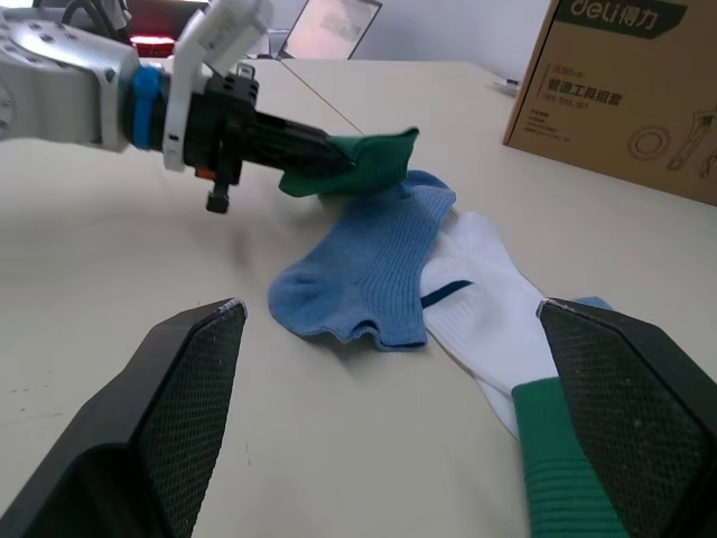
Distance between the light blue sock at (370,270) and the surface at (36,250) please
19.4 centimetres
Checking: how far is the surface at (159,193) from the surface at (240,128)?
9.6 centimetres
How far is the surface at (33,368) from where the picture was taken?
19.4 centimetres
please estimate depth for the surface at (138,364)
6.7 centimetres
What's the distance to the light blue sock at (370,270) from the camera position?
26.9 centimetres
